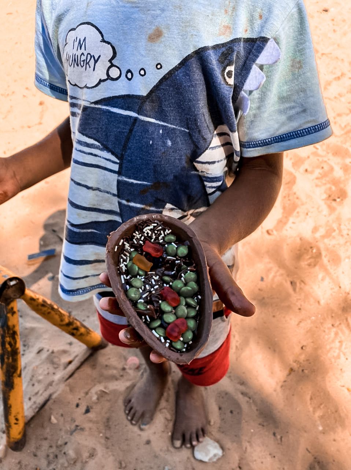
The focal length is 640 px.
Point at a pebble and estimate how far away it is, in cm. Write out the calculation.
Location: (208, 451)
Edge pixels: (194, 451), (222, 451)
Size in the image = 222 - 194 = 28 px
Actual size ≈ 4.7 cm
Distance from the camera = focal length × actual size / size in the image = 640 × 4.7 / 28 = 107.4 cm
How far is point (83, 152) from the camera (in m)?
0.778
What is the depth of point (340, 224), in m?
1.383
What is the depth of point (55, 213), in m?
1.449
